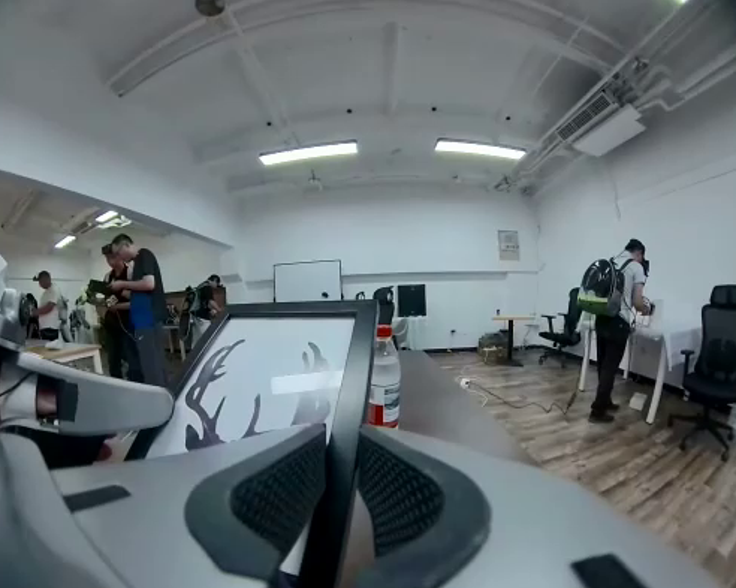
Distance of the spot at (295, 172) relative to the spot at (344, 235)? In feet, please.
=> approximately 4.5 feet
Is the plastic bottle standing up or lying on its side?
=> The bottle is standing upright.
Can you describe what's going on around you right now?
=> I'm in a white-walled room with a wood-look floor, where several people are standing and some wear bulky backpacks. Right in front of me is a dark-framed picture showing antlers, with a plastic bottle next to it. Office chairs, tables and a whiteboard are further back.
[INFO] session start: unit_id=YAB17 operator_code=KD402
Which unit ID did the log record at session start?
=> YAB17
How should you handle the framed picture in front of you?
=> Grip it gently by the frame's edge.
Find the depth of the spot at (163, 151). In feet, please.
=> approximately 6.5 feet
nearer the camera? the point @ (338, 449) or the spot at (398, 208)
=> the point @ (338, 449)
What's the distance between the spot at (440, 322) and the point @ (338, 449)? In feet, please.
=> approximately 13.3 feet
